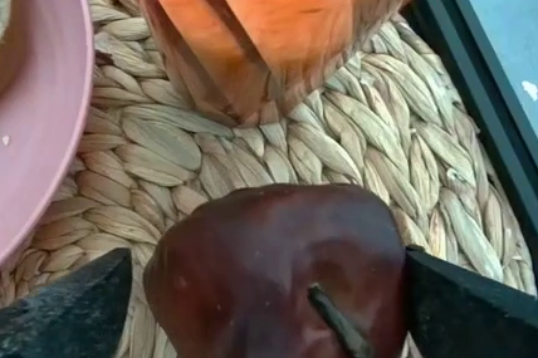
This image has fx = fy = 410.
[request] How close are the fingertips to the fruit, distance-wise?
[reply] 2.8 centimeters
